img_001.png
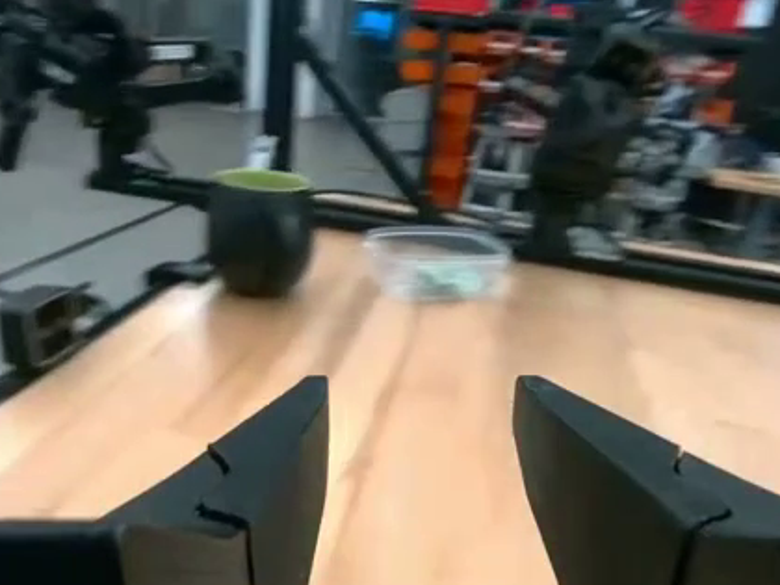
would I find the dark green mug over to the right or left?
left
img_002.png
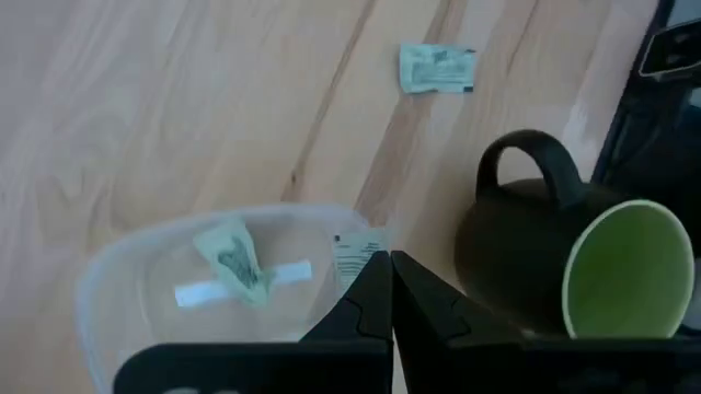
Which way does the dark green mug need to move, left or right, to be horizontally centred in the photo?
left
